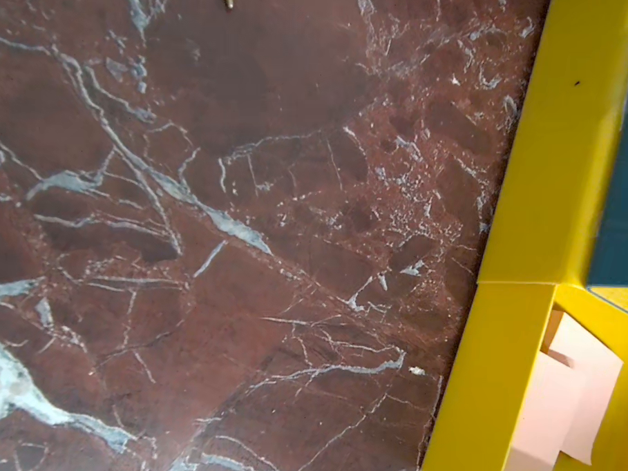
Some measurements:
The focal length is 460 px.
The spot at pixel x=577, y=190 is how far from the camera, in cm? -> 23.6 cm.
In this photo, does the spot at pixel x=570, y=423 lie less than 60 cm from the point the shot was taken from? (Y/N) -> Y.
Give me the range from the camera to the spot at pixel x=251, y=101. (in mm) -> 240 mm.
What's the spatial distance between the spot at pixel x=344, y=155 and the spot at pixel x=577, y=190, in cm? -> 12.3 cm.
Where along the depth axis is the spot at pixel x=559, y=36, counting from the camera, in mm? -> 298 mm.
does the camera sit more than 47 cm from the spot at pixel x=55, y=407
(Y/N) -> N.
